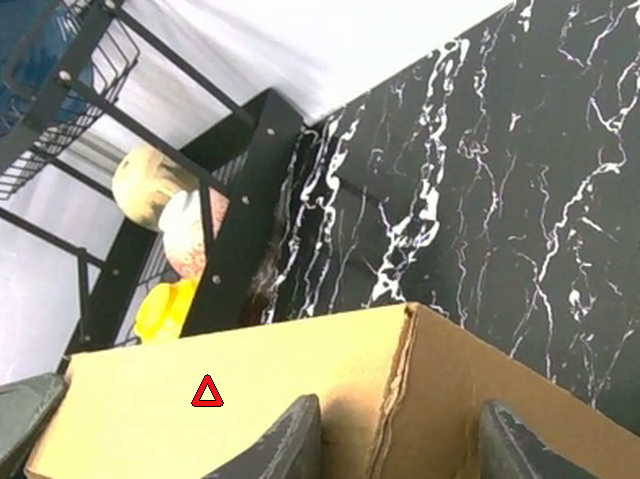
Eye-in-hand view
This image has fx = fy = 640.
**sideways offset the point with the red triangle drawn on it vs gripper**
Left by 59 mm

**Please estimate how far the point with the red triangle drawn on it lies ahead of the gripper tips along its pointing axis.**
29 mm

